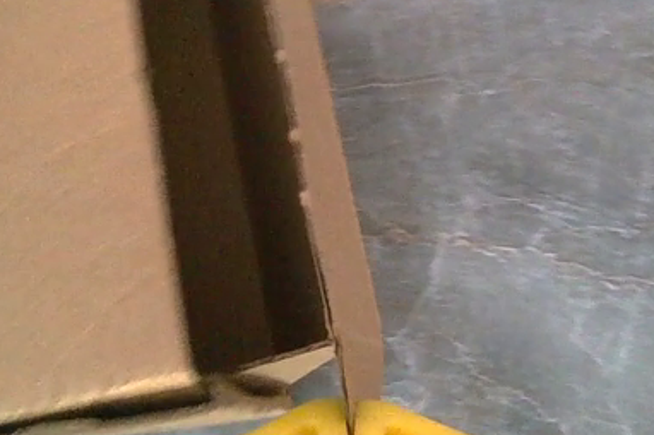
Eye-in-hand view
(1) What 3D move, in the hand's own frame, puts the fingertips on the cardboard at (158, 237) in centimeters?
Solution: Left by 3.4 cm, up by 1.3 cm, forward by 3.2 cm
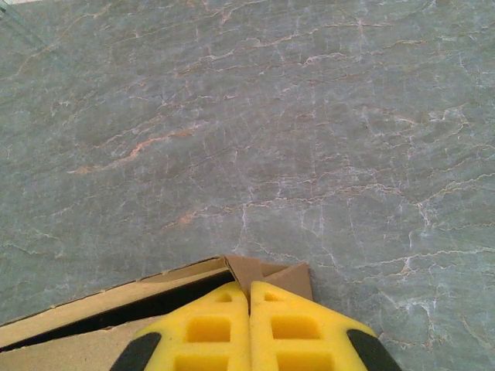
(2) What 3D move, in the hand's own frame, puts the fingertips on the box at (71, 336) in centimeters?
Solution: Left by 6.6 cm, down by 2.7 cm, forward by 0.6 cm
